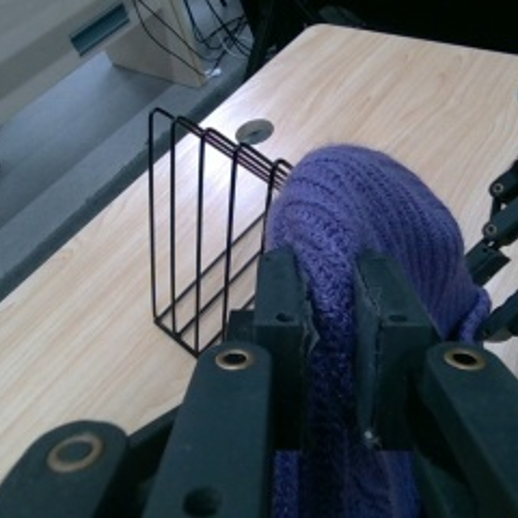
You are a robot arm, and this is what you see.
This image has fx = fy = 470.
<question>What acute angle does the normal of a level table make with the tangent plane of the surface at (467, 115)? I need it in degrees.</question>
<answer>90</answer>
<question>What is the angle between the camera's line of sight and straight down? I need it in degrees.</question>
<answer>40</answer>
